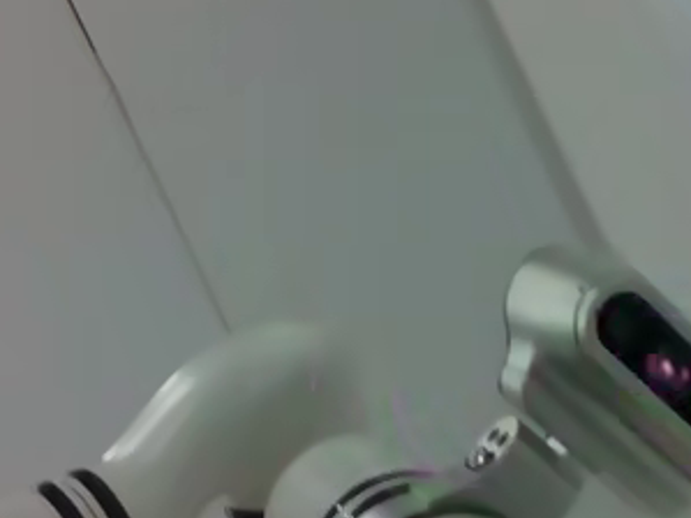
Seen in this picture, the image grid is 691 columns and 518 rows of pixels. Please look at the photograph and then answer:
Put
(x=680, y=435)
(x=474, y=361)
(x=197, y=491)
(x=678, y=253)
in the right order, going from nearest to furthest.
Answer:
(x=680, y=435) → (x=197, y=491) → (x=678, y=253) → (x=474, y=361)

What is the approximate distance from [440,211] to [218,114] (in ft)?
0.839

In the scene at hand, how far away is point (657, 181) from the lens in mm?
1153

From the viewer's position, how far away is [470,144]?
1468 millimetres

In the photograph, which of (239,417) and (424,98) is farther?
(424,98)

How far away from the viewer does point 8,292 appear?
4.949ft

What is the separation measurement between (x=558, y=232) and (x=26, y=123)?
1.870ft

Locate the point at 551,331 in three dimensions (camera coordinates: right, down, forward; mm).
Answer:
(56, 20, 375)

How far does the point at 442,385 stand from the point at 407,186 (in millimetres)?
212

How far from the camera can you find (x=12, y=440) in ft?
4.876

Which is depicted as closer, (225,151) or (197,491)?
(197,491)

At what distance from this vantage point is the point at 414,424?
1.439 metres

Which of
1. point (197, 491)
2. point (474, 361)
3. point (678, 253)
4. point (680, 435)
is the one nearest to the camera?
point (680, 435)

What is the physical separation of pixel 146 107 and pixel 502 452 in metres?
1.176

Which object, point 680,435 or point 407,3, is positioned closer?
point 680,435

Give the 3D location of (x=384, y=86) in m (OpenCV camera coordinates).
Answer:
(0.042, -0.180, 1.489)

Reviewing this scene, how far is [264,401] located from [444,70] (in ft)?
3.430

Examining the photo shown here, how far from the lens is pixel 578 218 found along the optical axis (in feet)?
4.724

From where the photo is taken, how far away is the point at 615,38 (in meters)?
1.103

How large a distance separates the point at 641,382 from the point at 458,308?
1.080 metres

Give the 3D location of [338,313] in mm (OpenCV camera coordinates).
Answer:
(-8, 57, 1465)

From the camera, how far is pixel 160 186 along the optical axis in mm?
1508

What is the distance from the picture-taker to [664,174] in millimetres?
1121
